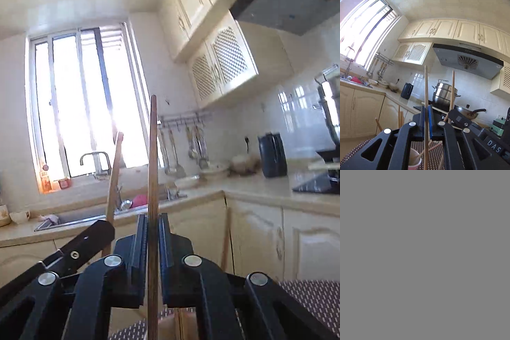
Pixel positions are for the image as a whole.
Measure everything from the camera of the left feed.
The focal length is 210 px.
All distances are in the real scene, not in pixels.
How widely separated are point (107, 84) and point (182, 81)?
602 millimetres

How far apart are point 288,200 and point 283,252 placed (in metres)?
0.22

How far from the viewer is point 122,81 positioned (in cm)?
159.3

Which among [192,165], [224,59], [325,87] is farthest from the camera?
[192,165]

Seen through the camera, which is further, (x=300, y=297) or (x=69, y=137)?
(x=69, y=137)

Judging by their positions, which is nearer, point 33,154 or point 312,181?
point 312,181

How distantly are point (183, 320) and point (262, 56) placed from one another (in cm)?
117.7

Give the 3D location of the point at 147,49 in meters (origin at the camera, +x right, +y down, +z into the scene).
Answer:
(-0.173, -0.996, 1.542)

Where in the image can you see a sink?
[82,215]

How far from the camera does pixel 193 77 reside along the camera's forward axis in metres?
1.59

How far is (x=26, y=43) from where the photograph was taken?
1.22 metres

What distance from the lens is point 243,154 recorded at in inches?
67.11

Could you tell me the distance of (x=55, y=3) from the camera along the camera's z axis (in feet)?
3.50

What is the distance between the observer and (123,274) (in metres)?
0.07

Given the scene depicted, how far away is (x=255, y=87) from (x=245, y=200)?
742mm

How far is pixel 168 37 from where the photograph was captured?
4.991ft

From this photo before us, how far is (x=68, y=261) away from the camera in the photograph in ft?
0.33

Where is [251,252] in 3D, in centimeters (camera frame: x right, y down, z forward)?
(39.3, 38.9, 90.5)
